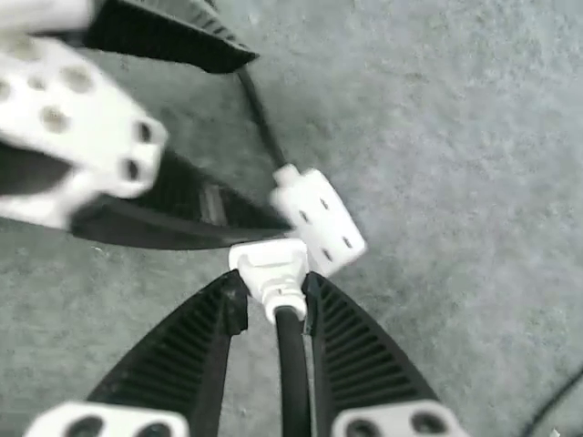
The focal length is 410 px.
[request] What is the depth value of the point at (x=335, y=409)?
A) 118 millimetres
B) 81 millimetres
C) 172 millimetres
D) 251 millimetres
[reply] B)
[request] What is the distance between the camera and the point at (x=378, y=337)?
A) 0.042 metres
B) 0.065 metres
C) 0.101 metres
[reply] C)
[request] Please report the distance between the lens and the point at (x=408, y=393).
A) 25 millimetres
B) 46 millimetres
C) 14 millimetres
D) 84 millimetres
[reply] D)
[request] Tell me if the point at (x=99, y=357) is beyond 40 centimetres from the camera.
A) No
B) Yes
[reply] A)
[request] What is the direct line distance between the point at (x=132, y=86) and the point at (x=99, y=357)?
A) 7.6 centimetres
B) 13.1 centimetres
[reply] B)
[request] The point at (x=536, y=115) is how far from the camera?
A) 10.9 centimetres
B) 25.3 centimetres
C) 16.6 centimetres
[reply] B)
